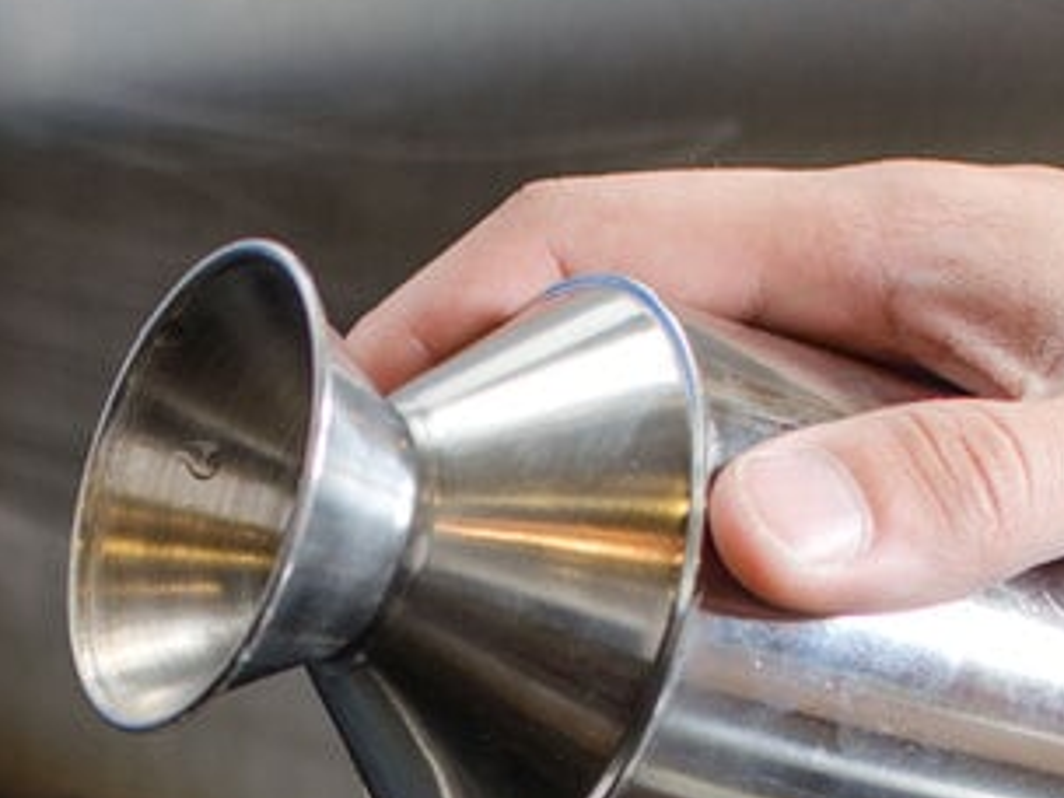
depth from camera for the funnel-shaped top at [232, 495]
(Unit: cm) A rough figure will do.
around 63 cm
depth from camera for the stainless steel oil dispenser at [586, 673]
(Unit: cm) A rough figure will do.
around 61 cm
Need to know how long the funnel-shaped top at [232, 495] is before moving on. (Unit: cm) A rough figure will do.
around 6 cm
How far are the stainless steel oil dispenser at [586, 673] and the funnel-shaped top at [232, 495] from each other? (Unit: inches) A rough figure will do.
around 2 in
